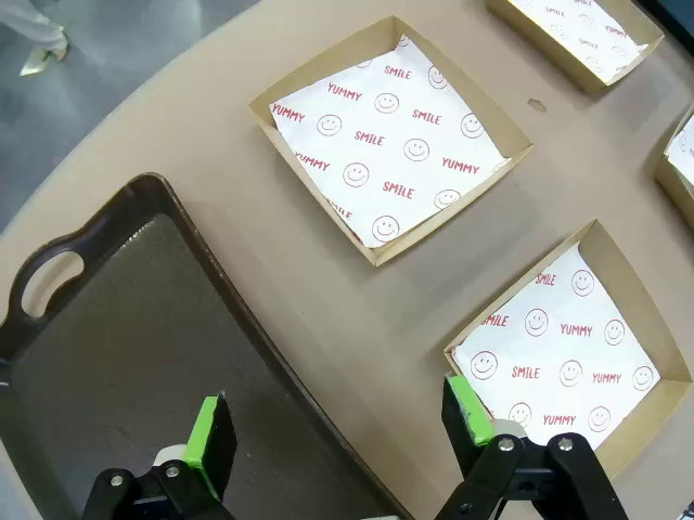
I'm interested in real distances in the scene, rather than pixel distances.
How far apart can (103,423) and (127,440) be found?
0.025 m

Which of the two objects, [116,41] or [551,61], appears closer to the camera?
[551,61]

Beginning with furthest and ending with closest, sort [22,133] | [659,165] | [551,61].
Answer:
[22,133]
[551,61]
[659,165]

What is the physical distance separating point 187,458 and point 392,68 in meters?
0.282

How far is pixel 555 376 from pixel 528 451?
0.562ft

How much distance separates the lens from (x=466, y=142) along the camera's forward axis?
0.837 ft

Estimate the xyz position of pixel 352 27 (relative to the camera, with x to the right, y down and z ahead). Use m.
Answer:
(0.011, -0.203, 0.290)

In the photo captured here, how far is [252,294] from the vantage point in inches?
10.19

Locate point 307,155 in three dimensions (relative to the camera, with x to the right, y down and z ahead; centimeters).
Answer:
(-2.3, -7.9, 26.9)

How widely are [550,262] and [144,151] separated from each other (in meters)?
0.319

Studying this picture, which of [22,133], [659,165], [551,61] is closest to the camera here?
[659,165]

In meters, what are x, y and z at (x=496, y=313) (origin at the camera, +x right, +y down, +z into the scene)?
(0.100, 0.029, 0.239)

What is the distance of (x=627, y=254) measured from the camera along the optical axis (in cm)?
23.7

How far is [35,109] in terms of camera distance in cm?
126.0

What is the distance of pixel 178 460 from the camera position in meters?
0.090

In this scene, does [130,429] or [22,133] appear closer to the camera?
[130,429]

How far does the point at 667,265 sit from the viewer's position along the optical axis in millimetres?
231

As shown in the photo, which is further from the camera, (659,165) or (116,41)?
(116,41)

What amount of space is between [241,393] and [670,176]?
0.352 m

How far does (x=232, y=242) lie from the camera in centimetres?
26.6

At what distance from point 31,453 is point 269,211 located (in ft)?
1.024

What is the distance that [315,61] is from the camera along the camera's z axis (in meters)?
0.256

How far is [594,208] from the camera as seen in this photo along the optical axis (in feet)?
0.804
